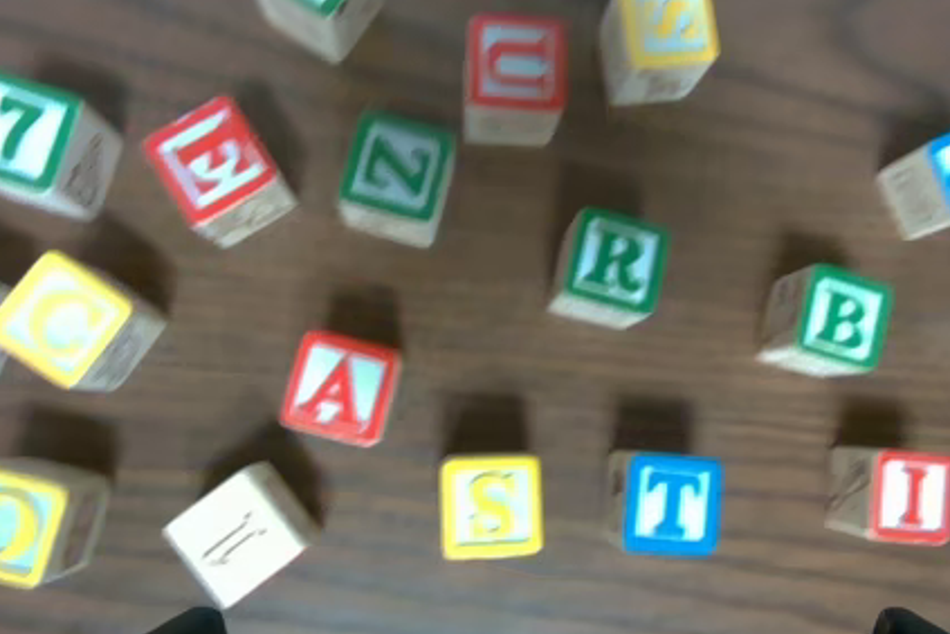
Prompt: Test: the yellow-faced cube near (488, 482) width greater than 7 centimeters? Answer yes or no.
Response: No

